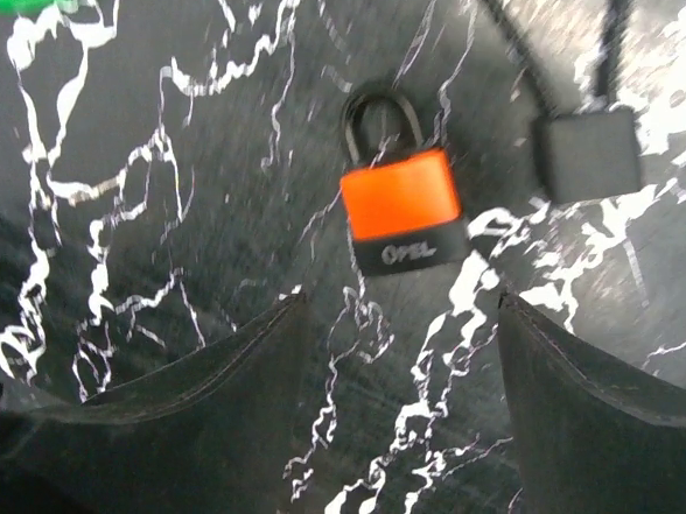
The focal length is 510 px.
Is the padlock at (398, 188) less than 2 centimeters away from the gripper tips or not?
no
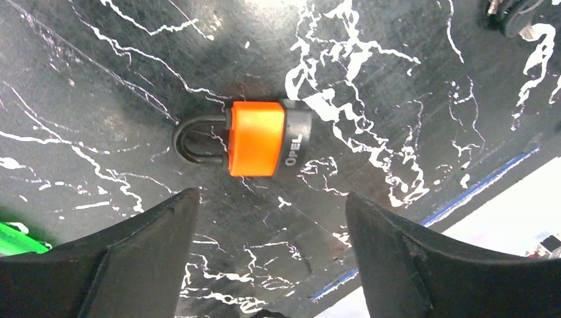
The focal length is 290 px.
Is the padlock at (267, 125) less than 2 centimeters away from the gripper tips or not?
no
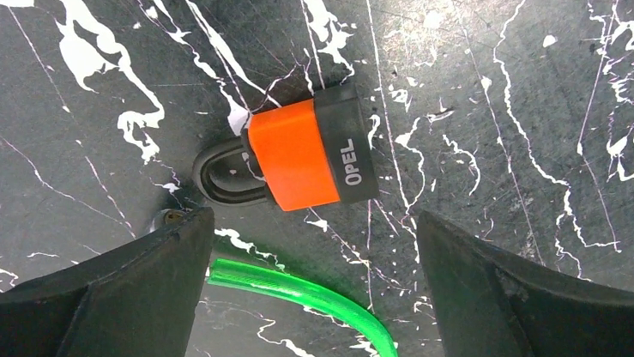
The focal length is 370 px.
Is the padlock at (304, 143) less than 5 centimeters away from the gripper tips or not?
yes
